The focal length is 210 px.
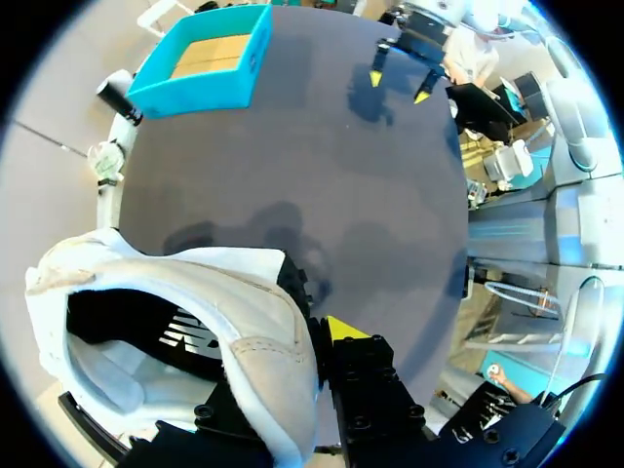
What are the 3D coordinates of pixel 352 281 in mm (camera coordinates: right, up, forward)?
(92, -94, 440)

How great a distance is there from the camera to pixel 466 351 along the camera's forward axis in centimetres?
139.1

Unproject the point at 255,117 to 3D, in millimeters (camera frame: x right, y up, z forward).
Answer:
(-128, 285, 413)

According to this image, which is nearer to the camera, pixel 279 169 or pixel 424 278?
pixel 279 169

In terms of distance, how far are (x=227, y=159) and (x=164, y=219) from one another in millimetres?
202

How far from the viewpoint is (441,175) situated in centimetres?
47.6

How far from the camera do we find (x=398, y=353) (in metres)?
0.457

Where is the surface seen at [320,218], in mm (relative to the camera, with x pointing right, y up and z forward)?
(20, 41, 432)

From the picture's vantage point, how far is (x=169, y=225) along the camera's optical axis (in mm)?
387

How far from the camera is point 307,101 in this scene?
42.9 cm

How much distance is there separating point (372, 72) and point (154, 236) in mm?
579

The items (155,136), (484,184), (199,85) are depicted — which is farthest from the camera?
(484,184)

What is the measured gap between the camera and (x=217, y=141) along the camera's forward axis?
402mm

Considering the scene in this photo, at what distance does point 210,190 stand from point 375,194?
37.0 centimetres

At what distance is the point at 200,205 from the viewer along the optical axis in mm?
398

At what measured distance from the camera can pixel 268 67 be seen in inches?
16.37

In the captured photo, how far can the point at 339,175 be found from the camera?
0.437 meters

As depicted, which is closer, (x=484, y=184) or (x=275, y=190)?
(x=275, y=190)

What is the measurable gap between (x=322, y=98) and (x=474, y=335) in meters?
2.302

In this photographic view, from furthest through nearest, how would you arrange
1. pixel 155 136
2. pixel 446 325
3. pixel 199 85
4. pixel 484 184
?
pixel 484 184 → pixel 446 325 → pixel 155 136 → pixel 199 85

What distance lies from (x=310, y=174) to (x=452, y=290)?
1.653ft

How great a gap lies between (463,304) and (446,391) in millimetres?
923
